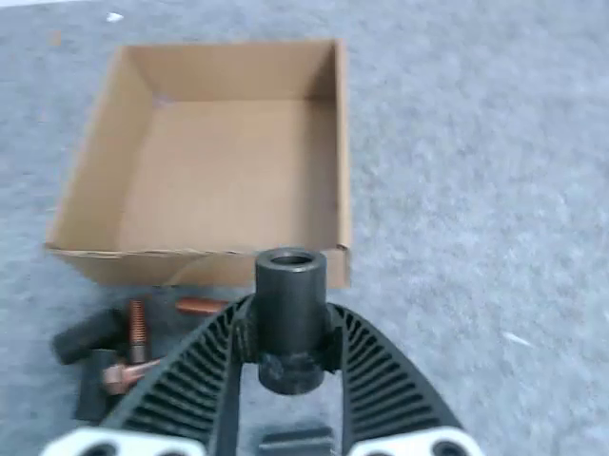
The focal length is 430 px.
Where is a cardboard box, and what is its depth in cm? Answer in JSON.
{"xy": [214, 154], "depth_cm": 30.7}
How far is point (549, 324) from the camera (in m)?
0.236
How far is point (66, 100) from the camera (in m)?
0.345
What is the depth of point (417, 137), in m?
0.304
